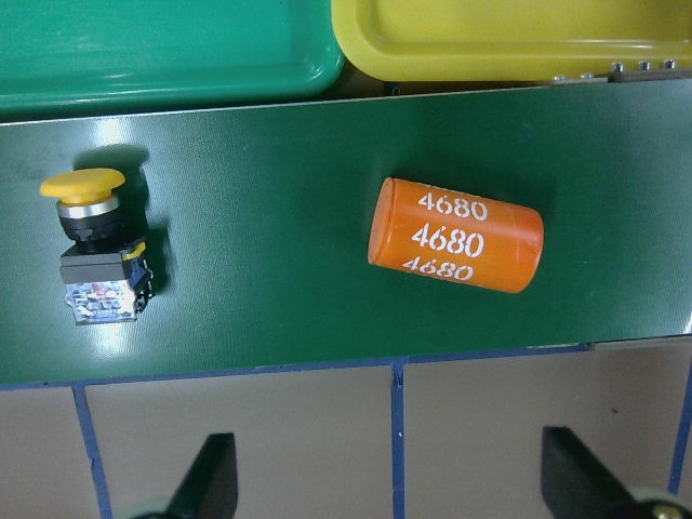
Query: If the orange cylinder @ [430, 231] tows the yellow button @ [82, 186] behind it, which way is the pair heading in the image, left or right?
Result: right
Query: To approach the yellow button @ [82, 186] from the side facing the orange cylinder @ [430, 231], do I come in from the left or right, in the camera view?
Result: right
